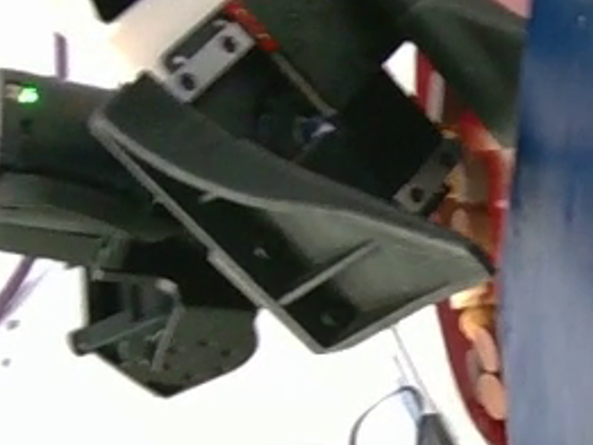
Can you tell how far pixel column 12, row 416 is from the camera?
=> 19.5 in
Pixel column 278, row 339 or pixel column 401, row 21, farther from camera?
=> Pixel column 278, row 339
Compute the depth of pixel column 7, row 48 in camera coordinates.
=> 35.9 in
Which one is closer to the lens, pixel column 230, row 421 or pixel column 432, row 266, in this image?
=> Pixel column 432, row 266
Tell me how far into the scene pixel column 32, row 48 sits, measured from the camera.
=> 36.0 in
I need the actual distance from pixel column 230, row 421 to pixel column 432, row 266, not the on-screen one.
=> 29.8 in
